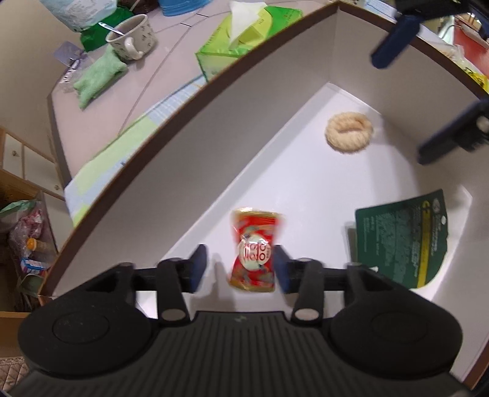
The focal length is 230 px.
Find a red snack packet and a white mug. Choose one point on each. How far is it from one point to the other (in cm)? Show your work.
Red snack packet: at (255, 228), depth ≈ 19.2 cm
White mug: at (138, 39), depth ≈ 30.3 cm
Difference across the image ≈ 36.0 cm
Depth difference = 30.3 − 19.2 = 11.1 cm
Total distance = √(difference across the image² + depth difference²) = √(36.0² + 11.1²) = 37.7 cm
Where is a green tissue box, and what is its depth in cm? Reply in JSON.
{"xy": [216, 54], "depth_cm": 21.8}
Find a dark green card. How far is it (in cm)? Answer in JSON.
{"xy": [401, 239], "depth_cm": 15.4}
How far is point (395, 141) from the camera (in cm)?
20.9
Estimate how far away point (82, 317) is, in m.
0.05
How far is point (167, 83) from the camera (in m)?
0.30
